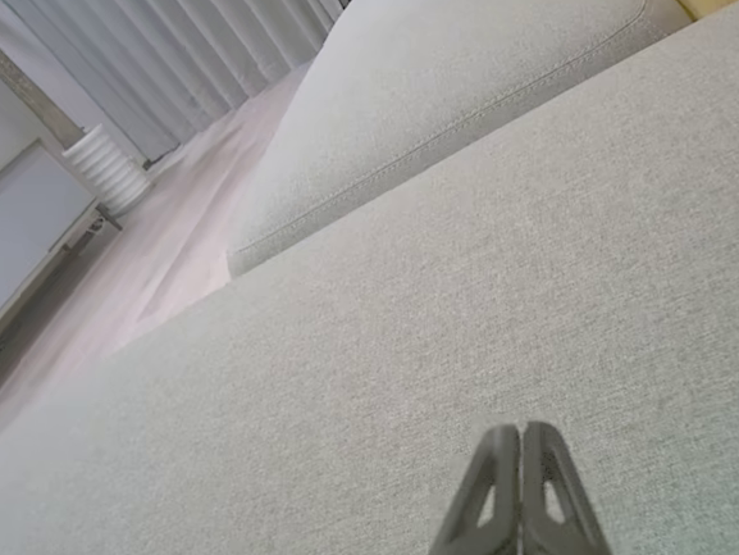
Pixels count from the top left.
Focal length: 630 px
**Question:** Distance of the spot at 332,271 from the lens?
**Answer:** Maybe 41.0 centimeters.

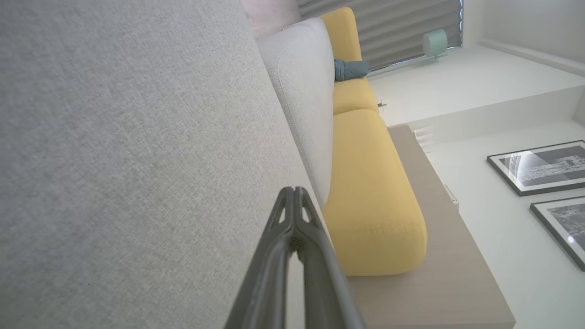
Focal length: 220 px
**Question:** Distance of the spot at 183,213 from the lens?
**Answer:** Maybe 16.1 centimeters.

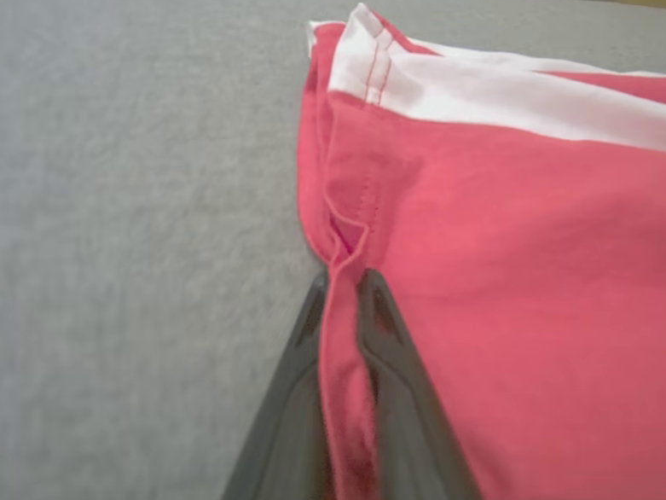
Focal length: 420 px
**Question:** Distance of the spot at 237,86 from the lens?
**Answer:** Maybe 14.2 centimeters.

